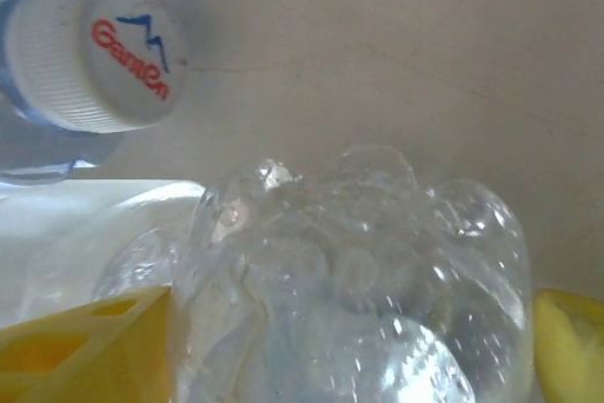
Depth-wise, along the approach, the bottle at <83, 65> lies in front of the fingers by 0.012 m.
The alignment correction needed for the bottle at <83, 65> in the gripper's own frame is 0.051 m left and 0.047 m up.
